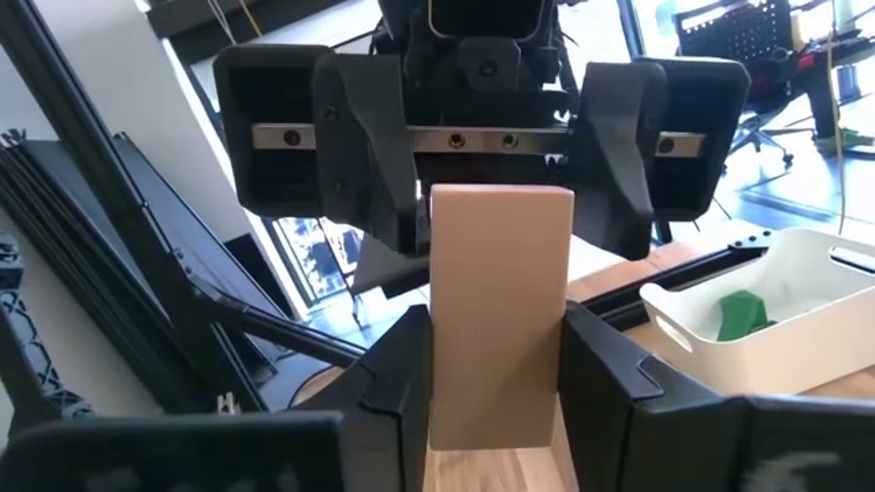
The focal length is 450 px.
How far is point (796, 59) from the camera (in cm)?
192.5
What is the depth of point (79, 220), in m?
2.195
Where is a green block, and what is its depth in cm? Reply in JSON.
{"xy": [743, 306], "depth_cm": 47.0}
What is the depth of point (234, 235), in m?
3.170
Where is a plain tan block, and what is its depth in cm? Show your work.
Pixel: (499, 224)
Endpoints: (432, 317), (561, 317)
Apparent span = 561 − 432 = 129 px
Physical span ≈ 2.8 cm
Depth = focal length × physical span ÷ apparent span = 450 × 2.8 ÷ 129 = 9.8 cm
